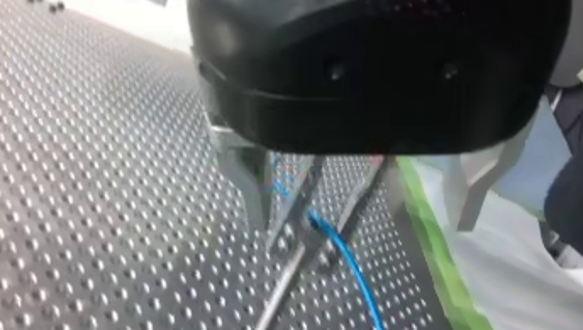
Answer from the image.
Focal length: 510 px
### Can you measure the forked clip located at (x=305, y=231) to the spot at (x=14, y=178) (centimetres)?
25.7 centimeters

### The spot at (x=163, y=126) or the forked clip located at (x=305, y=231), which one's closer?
the forked clip located at (x=305, y=231)

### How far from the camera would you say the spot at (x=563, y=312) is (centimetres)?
57.9 centimeters

